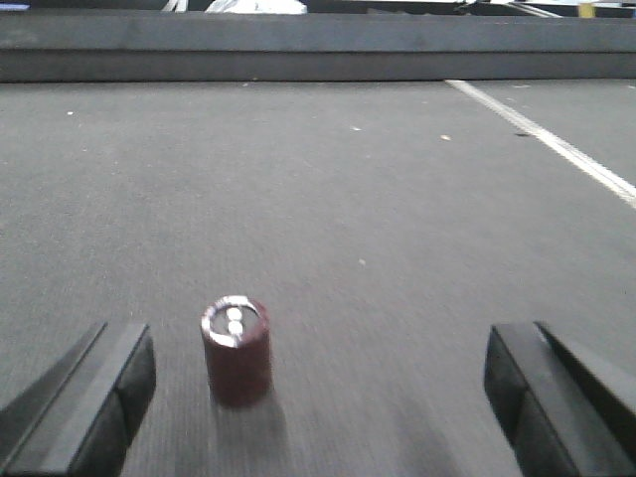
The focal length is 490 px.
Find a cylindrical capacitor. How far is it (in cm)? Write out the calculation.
Location: (235, 325)
Edge pixels: (231, 296), (244, 405)
Size in the image = √((244 - 231)² + (405 - 296)²) = 110 px
Actual size ≈ 4.9 cm
Distance = focal length · actual size / size in the image = 490 · 4.9 / 110 = 21.8 cm
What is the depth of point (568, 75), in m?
0.78
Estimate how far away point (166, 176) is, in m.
0.42
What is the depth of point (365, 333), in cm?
27.6
